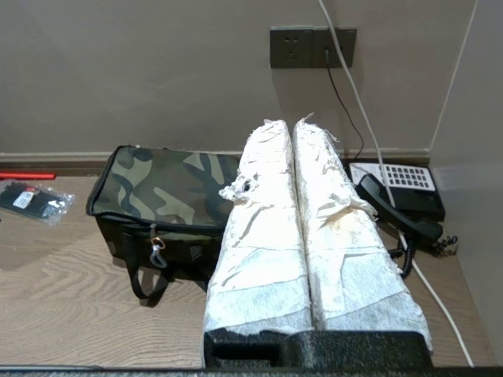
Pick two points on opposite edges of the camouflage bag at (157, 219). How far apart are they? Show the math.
Real span ≈ 31.3 cm
Edges: (146, 298), (167, 150)
Span in the image = √((167 - 146)² + (298 - 150)²) = 149 px
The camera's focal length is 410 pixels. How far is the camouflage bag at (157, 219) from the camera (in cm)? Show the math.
Distance from the camera = focal length × real span / span in the image = 410 × 31.3 / 149 = 86.1 cm
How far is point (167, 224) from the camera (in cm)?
77.6
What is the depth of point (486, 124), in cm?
75.2
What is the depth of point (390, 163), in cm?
104.3
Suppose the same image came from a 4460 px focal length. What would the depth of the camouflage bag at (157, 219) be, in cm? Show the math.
Distance from the camera = focal length × real span / span in the image = 4460 × 31.3 / 149 = 936.9 cm
